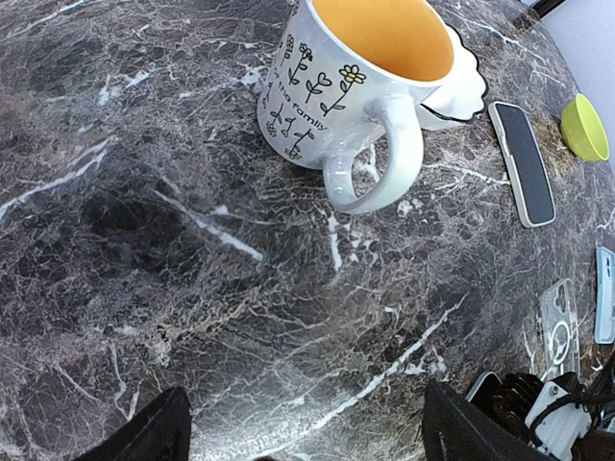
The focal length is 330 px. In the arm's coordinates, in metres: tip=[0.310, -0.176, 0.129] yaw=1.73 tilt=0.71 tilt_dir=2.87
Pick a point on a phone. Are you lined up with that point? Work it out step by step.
Phone: at (528, 177)
Going straight down, the gripper lands at: (245, 353)
Gap right in the picture ~ 0.309 m
Gap up in the picture ~ 0.155 m
Picture right, in the arm's axes = (cos(yaw), sin(yaw)) = (cos(1.73), sin(1.73)) = (-0.159, 0.987)
Picture up, in the arm's axes = (-sin(yaw), cos(yaw)) = (-0.987, -0.159)
Move = gap right * picture right + gap up * picture up = 0.309 * (-0.159, 0.987) + 0.155 * (-0.987, -0.159) = (-0.202, 0.280) m
Goal = tip + move = (0.310, -0.176) + (-0.202, 0.280) = (0.108, 0.104) m
Distance to move = sqrt((-0.202)**2 + 0.280**2) = 0.345 m
Lined up (within 0.02 m)? 0.345 >= 0.02, so no
